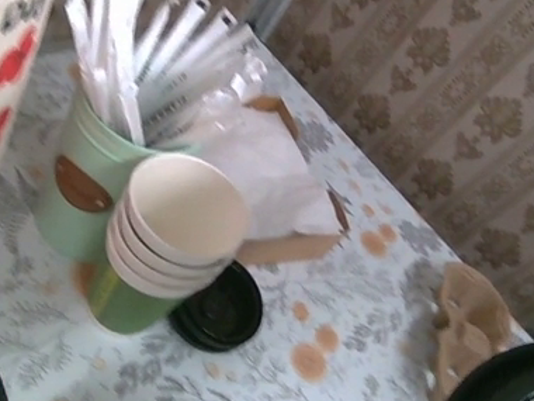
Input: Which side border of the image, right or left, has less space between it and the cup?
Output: left
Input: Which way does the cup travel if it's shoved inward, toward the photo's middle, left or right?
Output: right
